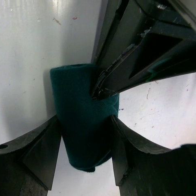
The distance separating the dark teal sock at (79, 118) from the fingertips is 0.8 in.
